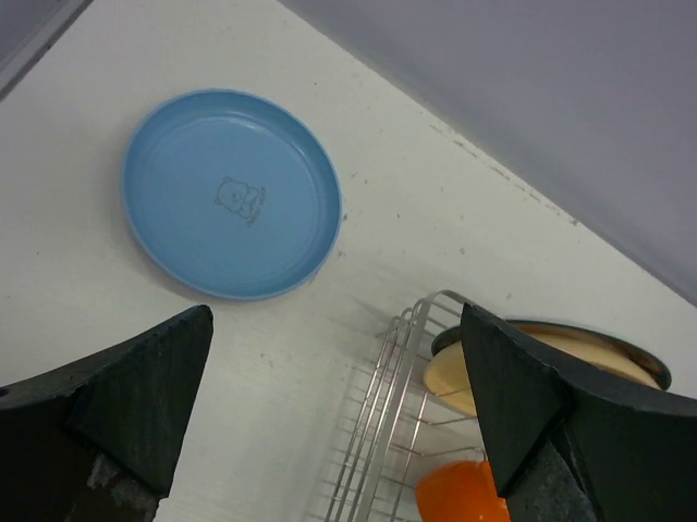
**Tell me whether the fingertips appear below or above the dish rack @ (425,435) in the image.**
Above

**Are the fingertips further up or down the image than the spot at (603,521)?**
Up

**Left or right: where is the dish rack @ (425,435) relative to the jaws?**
Right

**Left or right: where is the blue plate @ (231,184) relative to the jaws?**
Left

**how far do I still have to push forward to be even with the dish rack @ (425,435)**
8.2 cm

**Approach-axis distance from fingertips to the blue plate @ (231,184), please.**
24.6 cm

